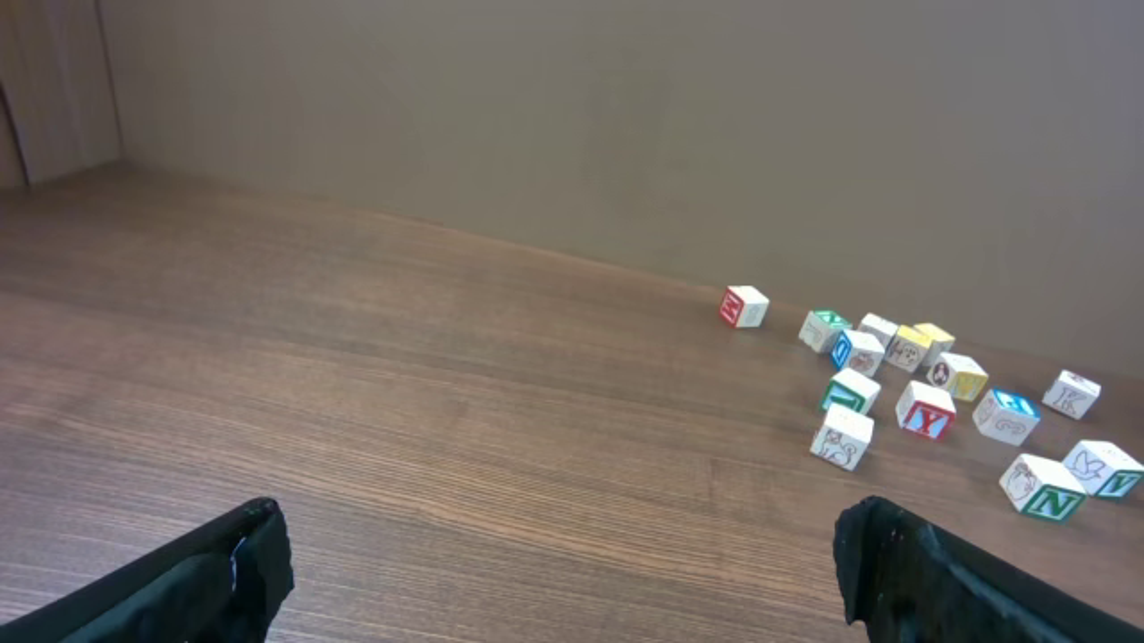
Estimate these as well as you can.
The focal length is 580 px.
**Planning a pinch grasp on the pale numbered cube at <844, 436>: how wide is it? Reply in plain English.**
Around 3.0 cm across.

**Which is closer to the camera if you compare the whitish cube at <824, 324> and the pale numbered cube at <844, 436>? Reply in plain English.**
Should be the pale numbered cube.

